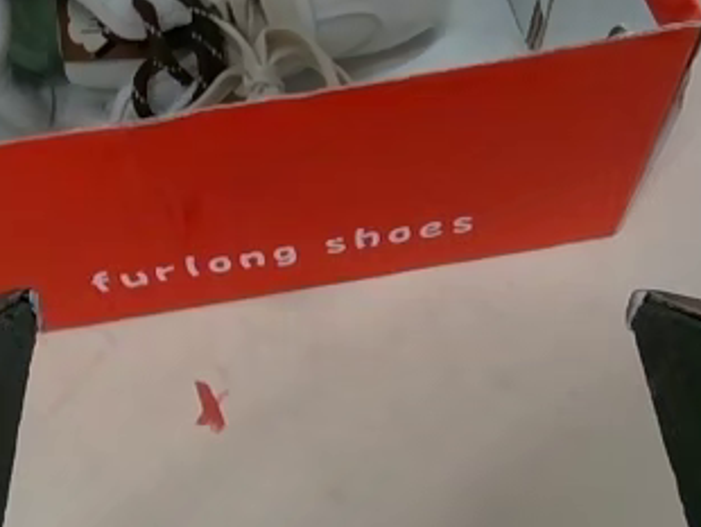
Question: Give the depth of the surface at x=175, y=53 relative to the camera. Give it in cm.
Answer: 25.9cm, roughly.

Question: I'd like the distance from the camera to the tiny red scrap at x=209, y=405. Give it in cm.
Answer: About 23.3cm from the camera.

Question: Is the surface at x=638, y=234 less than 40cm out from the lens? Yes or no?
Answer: Yes.

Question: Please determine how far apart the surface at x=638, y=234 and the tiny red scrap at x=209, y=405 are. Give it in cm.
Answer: Estimated: 12.8cm.

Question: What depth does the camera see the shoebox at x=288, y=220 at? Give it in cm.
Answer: The depth is 22.5cm.

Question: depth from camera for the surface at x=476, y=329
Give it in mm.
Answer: Somewhere near 242mm.

